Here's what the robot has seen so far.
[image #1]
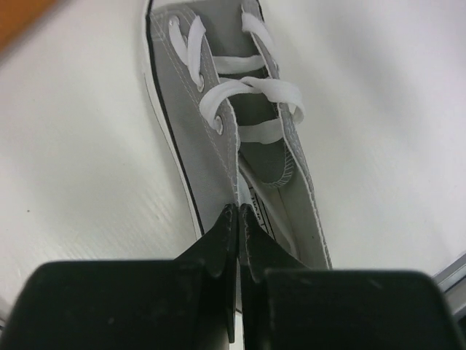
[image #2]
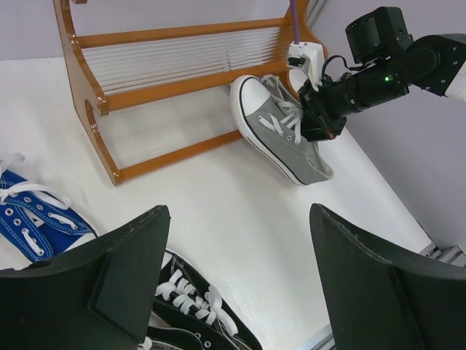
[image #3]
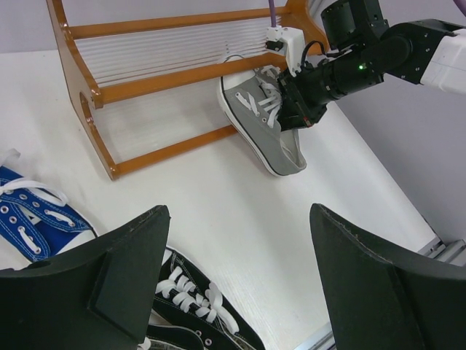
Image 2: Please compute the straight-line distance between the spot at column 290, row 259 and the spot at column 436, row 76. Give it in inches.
The vector from the spot at column 290, row 259 to the spot at column 436, row 76 has a length of 14.4 inches.
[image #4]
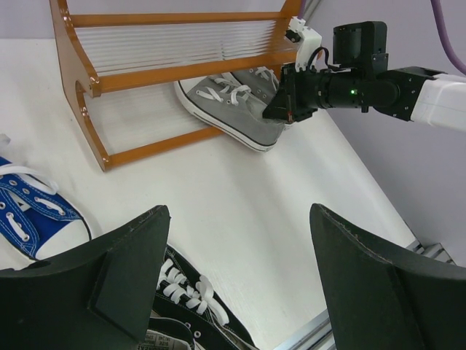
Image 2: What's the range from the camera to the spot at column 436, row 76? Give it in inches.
Measured from the camera, the spot at column 436, row 76 is 13.0 inches away.
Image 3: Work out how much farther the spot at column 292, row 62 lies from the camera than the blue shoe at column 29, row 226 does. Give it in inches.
The difference in camera distance, the spot at column 292, row 62 minus the blue shoe at column 29, row 226, is 2.7 inches.
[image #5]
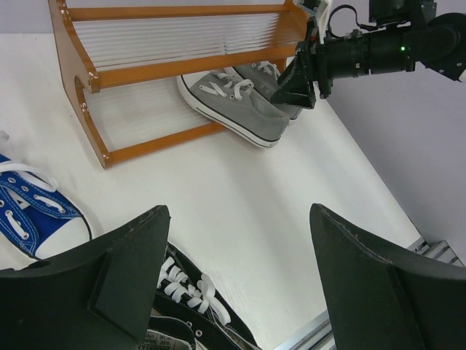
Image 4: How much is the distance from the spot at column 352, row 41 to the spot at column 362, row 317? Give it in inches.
As the crow flies, the spot at column 352, row 41 to the spot at column 362, row 317 is 15.4 inches.
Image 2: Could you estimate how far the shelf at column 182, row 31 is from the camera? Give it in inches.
From where the picture was taken, the shelf at column 182, row 31 is about 19.9 inches away.
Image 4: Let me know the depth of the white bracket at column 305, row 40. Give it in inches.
The white bracket at column 305, row 40 has a depth from the camera of 17.5 inches.
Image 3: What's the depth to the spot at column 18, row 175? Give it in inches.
The range from the camera to the spot at column 18, row 175 is 16.1 inches.
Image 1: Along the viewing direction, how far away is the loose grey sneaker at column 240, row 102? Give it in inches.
Relative to the camera, the loose grey sneaker at column 240, row 102 sits at a depth of 6.5 inches.
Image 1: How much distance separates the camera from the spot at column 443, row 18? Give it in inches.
As far as I can tell, the spot at column 443, row 18 is 9.5 inches from the camera.
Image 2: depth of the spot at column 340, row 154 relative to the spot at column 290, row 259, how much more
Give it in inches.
The depth of the spot at column 340, row 154 exceeds that of the spot at column 290, row 259 by 7.6 inches.
